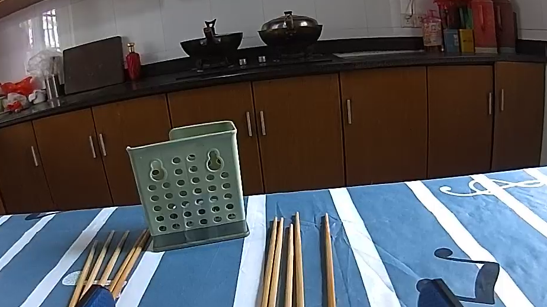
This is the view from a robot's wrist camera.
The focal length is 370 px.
Q: Determine whether the pale green perforated utensil holder at 187,177 is narrower than 20 cm.
A: yes
Q: Could you work out the distance between the chopstick at 328,251 and the pale green perforated utensil holder at 187,177? Round it. Use a full sentence.
A: The vector from the chopstick at 328,251 to the pale green perforated utensil holder at 187,177 has a length of 19 cm.
Q: What distance is the chopstick at 328,251 from the camera at? Round it. Use a full sentence.
A: The chopstick at 328,251 has a depth from the camera of 41 cm.
